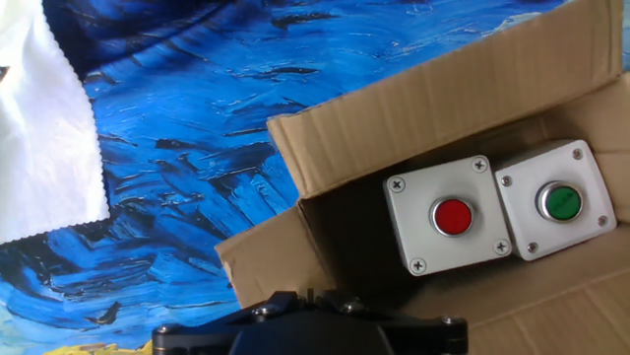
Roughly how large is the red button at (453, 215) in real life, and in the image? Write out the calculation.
True size ≈ 2.4 cm
Endpoints: (453, 199), (453, 234)
Apparent size = 234 − 199 = 35 px
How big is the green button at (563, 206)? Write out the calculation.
True size ≈ 2.3 cm
Endpoints: (563, 186), (563, 220)
Apparent size = 220 − 186 = 34 px
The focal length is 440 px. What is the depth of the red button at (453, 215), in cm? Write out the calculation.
Distance = focal length × true size / apparent size = 440 × 2.4 / 35 = 30.2 cm
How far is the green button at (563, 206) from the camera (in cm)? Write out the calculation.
Distance = focal length × true size / apparent size = 440 × 2.3 / 34 = 29.8 cm
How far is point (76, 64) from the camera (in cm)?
42.7
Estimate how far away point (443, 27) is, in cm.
40.9
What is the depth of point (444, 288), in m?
0.346
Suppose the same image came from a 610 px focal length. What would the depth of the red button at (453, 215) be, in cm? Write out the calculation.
Distance = focal length × true size / apparent size = 610 × 2.4 / 35 = 41.8 cm
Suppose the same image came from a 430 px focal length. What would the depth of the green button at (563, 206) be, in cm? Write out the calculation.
Distance = focal length × true size / apparent size = 430 × 2.3 / 34 = 29.1 cm
